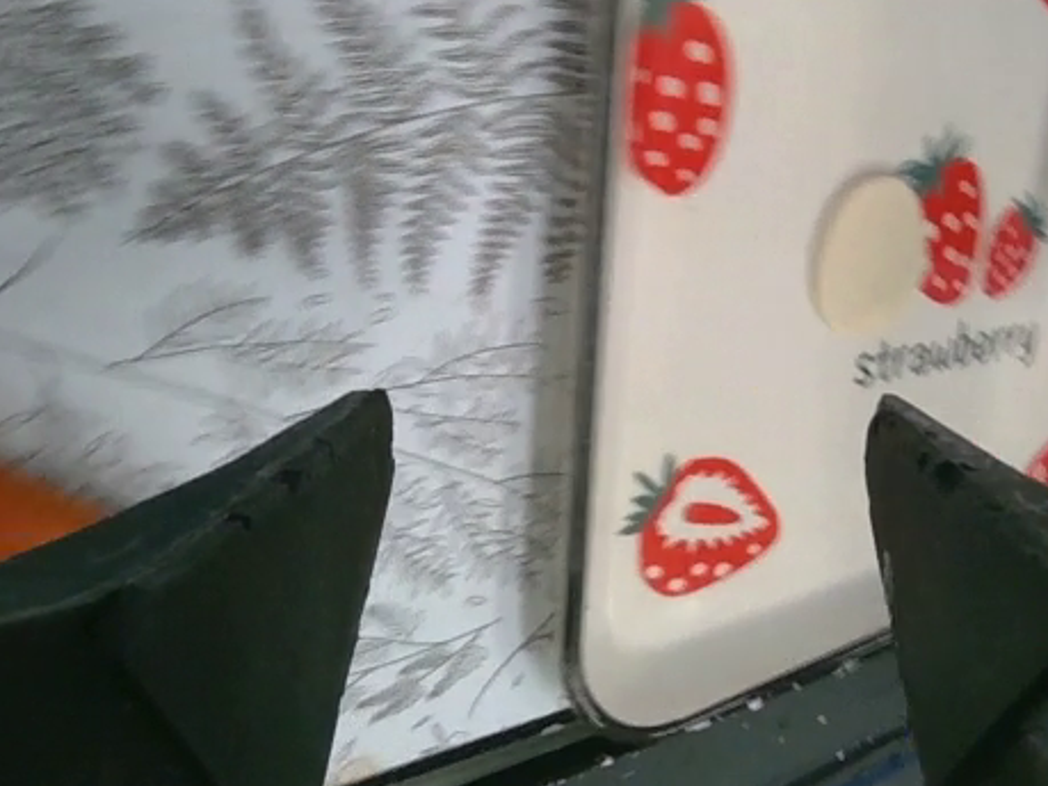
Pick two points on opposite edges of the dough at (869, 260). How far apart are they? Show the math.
Actual size ≈ 5.3 cm
Endpoints: (862, 332), (879, 175)
Size in the image = √((879 - 862)² + (332 - 175)²) = 158 px
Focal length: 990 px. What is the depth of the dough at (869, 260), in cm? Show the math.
Distance from the camera = focal length · actual size / size in the image = 990 · 5.3 / 158 = 33.2 cm
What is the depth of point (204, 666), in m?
0.09
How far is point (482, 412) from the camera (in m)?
0.26
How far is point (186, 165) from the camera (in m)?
0.20
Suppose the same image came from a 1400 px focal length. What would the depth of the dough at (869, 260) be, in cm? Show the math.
Distance from the camera = focal length · actual size / size in the image = 1400 · 5.3 / 158 = 47.0 cm
